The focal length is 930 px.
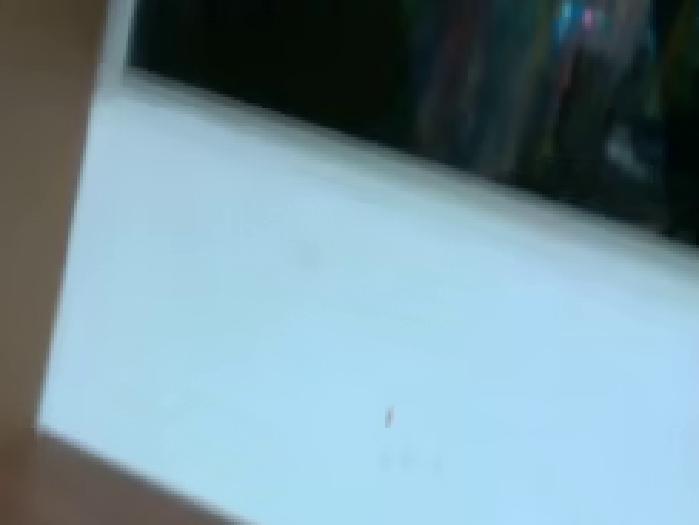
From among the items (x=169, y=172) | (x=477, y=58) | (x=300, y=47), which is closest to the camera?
(x=477, y=58)

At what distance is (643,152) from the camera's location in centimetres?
71.4

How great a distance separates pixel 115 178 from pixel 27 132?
10.9 cm

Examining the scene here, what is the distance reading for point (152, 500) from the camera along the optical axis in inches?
34.79

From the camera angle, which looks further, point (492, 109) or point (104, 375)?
point (104, 375)

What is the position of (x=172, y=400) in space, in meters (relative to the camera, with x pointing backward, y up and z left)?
(-0.894, -0.136, 0.175)

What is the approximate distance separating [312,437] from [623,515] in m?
0.278

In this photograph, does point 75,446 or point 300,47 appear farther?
point 75,446

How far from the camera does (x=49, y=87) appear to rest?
78.5cm

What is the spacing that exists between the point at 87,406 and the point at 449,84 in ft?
1.592

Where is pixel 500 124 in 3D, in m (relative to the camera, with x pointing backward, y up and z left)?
(-0.745, 0.106, -0.116)

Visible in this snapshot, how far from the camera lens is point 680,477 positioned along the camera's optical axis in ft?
2.435

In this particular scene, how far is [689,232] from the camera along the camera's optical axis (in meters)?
0.711

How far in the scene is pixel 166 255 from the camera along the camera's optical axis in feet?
2.831

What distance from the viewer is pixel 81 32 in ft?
2.632

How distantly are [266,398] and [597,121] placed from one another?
37.6cm

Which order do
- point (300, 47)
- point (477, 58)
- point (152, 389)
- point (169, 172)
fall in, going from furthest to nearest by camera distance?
point (152, 389) → point (169, 172) → point (300, 47) → point (477, 58)

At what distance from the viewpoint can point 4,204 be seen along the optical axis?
2.556 feet

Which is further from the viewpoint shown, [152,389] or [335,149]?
[152,389]

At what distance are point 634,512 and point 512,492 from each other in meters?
0.100

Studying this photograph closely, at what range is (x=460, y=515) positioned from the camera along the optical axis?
812mm

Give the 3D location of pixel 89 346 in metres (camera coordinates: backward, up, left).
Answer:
(-0.914, -0.085, 0.262)

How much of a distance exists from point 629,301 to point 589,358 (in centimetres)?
5.6
